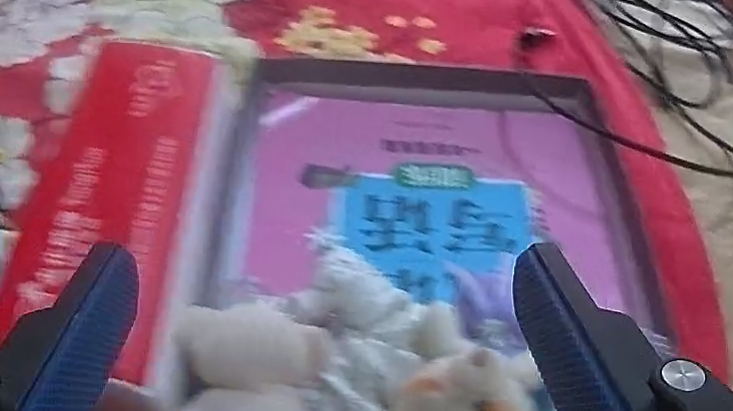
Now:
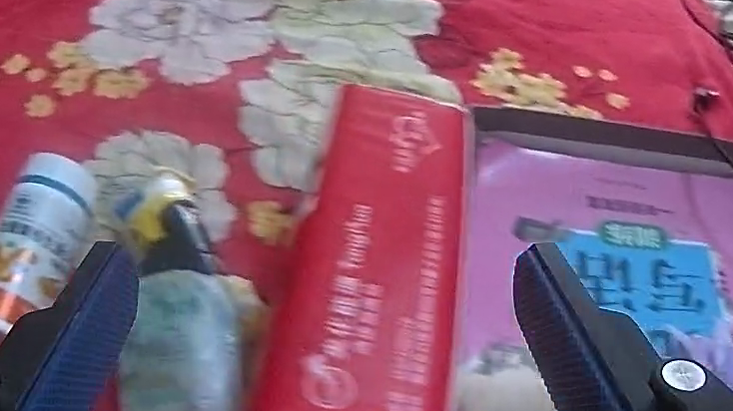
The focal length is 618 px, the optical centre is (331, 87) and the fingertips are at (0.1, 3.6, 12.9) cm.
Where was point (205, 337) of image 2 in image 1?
out of view
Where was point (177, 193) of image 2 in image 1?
out of view
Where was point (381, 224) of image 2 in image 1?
[111, 165]
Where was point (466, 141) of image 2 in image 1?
[219, 87]
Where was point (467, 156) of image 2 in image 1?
[228, 102]
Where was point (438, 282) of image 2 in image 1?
[159, 216]
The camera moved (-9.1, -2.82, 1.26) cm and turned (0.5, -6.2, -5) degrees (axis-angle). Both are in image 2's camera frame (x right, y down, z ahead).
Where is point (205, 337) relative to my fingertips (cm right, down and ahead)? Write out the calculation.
Match in image 1: out of view, so can't triangulate
Depth by eye ≈ 24.9 cm
Right of the camera ≈ -5.5 cm
Down from the camera ≈ 10.9 cm
Offset = (right, down, depth) − fingertips = (-5.5, 10.9, 24.9) − (0.1, 3.6, 12.9) = (-5.6, 7.3, 12.0) cm
Between the fingers? no
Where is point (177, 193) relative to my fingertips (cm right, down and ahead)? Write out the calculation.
Match in image 1: out of view, so can't triangulate
Depth by eye ≈ 32.1 cm
Right of the camera ≈ -8.3 cm
Down from the camera ≈ 5.7 cm
Offset = (right, down, depth) − fingertips = (-8.3, 5.7, 32.1) − (0.1, 3.6, 12.9) = (-8.4, 2.1, 19.2) cm
Between the fingers? no
